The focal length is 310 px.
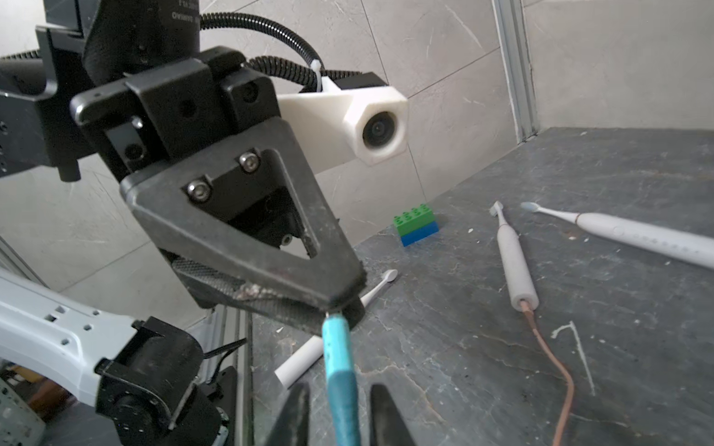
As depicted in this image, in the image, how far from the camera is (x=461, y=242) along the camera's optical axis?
1.538 ft

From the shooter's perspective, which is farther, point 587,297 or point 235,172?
point 587,297

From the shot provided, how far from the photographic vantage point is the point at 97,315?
0.282 m

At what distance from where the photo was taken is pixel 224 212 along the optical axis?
0.380 feet

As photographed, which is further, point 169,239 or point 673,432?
point 673,432

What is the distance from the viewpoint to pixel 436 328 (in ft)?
1.165

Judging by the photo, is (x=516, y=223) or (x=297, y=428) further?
(x=516, y=223)

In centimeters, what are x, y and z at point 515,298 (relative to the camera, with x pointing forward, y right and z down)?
(32.4, 16.1, 7.2)

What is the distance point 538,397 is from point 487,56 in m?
0.626

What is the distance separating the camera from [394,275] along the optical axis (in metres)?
0.455

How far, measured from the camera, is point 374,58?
0.592m

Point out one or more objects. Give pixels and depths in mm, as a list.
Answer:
- white electric toothbrush (658,242): 312 mm

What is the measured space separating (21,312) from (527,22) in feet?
2.828

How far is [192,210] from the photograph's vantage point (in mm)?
100

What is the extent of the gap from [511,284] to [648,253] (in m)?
0.136

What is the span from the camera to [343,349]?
3.08 inches

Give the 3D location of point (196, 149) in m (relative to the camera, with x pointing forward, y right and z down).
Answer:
(0.118, -0.063, -0.027)

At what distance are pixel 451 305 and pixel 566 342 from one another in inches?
4.63
